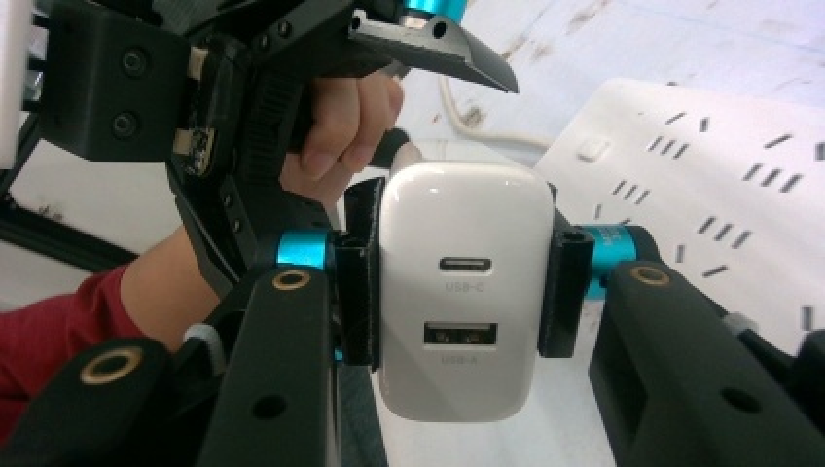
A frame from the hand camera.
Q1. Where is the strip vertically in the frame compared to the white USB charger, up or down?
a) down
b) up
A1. b)

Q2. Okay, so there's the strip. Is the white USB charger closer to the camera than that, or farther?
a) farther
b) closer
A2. b)

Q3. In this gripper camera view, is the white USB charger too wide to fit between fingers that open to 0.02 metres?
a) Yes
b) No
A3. a)

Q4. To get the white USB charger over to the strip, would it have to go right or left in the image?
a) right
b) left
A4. a)

